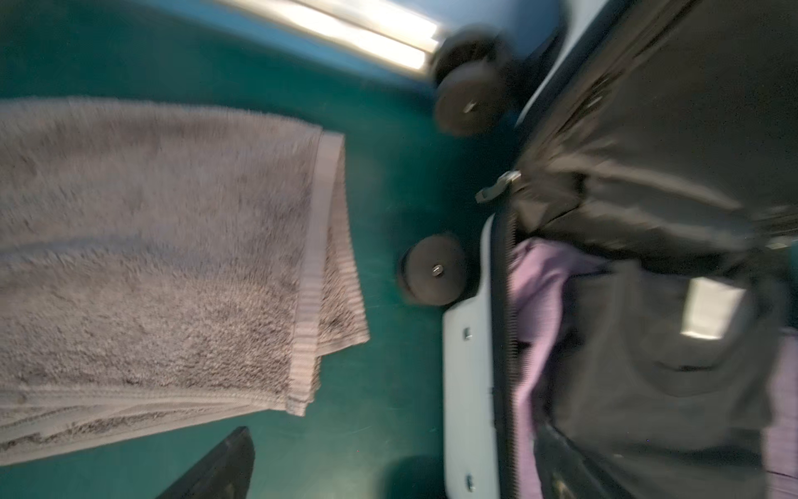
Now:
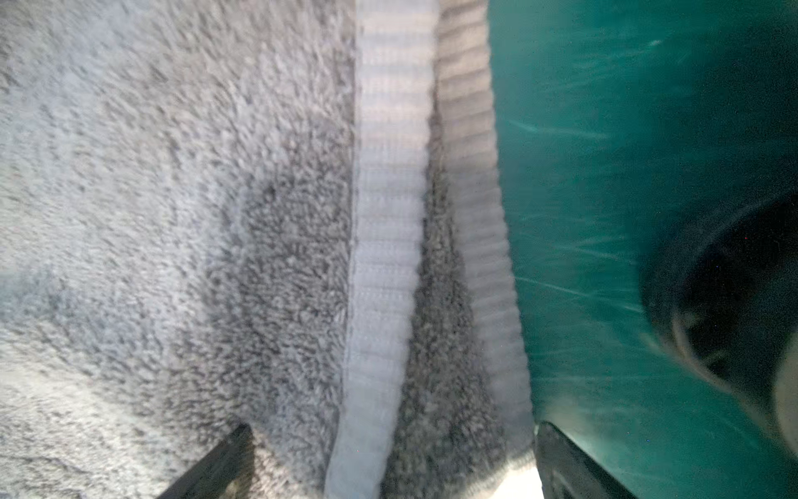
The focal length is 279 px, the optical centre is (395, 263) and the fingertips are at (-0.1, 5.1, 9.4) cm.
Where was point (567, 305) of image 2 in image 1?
[372, 278]
